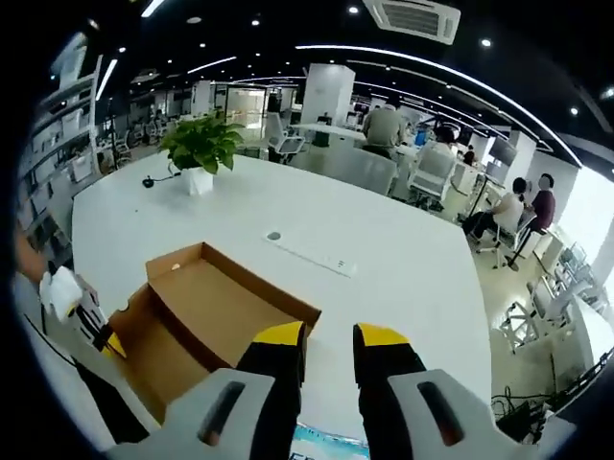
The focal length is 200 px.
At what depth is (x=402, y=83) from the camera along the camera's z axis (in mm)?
4393

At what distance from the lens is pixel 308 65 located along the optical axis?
4.25 meters

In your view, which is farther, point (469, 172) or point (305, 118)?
point (305, 118)

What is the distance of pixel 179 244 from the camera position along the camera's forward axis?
1.597 feet

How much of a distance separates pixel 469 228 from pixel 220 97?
25.834 feet

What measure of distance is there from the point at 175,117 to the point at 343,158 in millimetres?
6808

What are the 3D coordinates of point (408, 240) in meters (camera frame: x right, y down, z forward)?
(0.311, 0.018, 0.698)

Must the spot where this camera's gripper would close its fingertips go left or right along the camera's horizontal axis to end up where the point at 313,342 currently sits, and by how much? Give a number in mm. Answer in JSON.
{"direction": "left", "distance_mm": 31}

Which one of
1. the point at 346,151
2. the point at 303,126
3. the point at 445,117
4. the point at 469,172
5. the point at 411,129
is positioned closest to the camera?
the point at 346,151

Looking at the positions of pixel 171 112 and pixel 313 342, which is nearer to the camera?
pixel 313 342

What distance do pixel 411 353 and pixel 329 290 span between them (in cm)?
40.2

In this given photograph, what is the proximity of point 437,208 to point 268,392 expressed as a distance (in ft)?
12.29

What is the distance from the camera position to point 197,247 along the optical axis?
1.233 ft

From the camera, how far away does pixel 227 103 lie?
512.8 centimetres

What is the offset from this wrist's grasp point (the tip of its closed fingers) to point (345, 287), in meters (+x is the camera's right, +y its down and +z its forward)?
(0.044, 0.072, 0.354)

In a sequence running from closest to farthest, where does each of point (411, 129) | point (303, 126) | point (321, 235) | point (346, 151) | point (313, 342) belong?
point (313, 342) → point (321, 235) → point (346, 151) → point (303, 126) → point (411, 129)

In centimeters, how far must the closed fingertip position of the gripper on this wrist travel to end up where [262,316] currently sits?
23.8

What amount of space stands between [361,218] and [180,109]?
291.70 inches

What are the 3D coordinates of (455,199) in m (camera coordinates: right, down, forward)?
(2.985, -0.801, 3.843)

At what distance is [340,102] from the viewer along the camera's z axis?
4.51m

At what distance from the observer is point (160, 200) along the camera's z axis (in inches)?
25.80

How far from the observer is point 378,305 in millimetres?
448

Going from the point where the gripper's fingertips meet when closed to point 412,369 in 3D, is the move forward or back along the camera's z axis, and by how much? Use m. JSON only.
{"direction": "back", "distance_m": 0.067}

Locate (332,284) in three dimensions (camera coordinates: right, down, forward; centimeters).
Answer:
(2.2, 11.9, 48.1)

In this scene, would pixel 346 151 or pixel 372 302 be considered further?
pixel 346 151

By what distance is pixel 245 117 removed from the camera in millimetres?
5224

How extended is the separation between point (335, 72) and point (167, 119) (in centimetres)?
536.7
